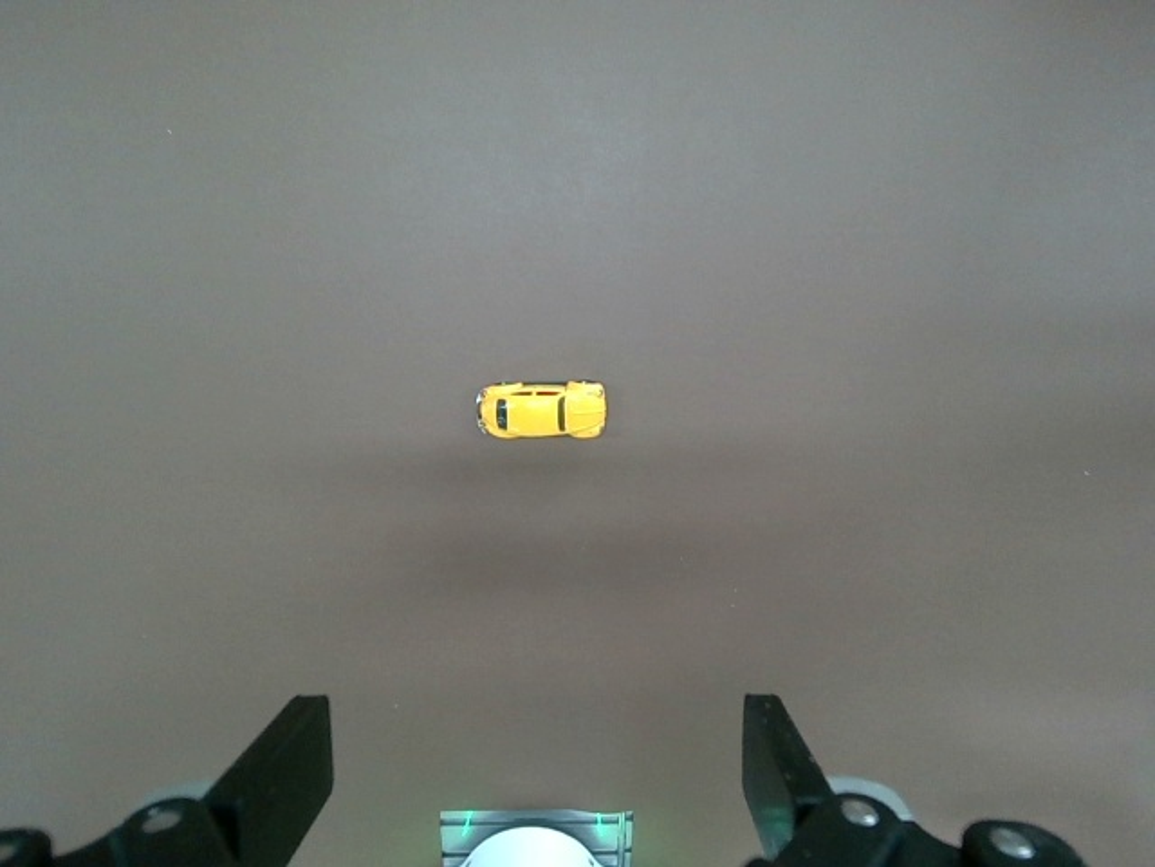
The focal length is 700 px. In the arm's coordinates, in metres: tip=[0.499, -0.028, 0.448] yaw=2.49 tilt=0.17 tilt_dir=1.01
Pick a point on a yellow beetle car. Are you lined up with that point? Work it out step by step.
Yellow beetle car: pixel (515, 410)
Where the gripper would land: (562, 379)
Error right in the picture ~ -0.039 m
Error up in the picture ~ -0.020 m
Picture right, in the arm's axes = (cos(yaw), sin(yaw)) = (cos(2.49), sin(2.49)) = (-0.795, 0.606)
Picture up, in the arm's axes = (-sin(yaw), cos(yaw)) = (-0.606, -0.795)
Move = error right * picture right + error up * picture up = -0.039 * (-0.795, 0.606) + (-0.020) * (-0.606, -0.795) = (0.043, -0.008) m
Target = tip + move = (0.499, -0.028) + (0.043, -0.008) = (0.542, -0.036) m
Distance to move = sqrt(0.043**2 + (-0.008)**2) = 0.044 m
Lined up (within 0.02 m)? 0.044 >= 0.02, so no
